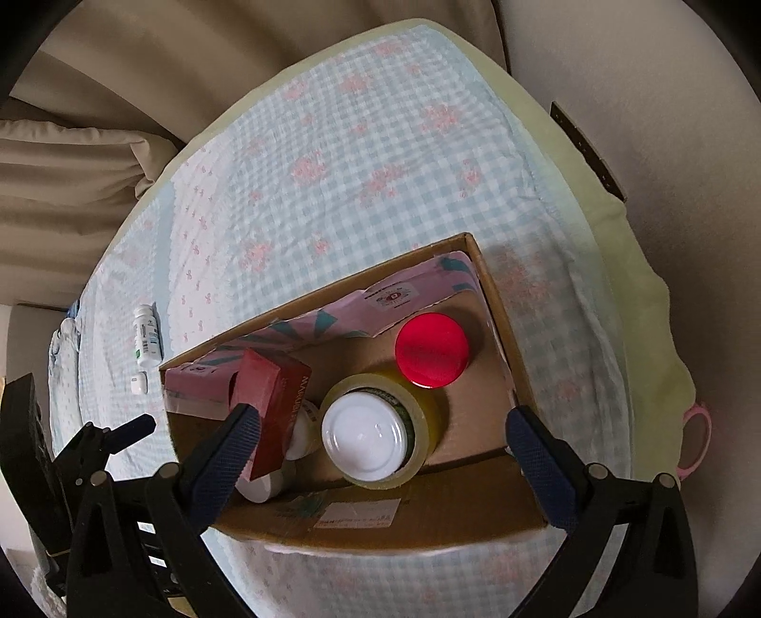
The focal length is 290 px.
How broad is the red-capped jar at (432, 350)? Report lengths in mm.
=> ~50 mm
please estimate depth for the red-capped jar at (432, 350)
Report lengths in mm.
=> ~190 mm
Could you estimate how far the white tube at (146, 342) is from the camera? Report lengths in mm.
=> ~363 mm
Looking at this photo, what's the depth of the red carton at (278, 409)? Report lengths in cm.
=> ~19.6 cm
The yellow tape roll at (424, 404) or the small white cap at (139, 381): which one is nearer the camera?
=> The yellow tape roll
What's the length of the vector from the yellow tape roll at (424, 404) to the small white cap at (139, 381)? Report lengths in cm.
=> ~52.1 cm
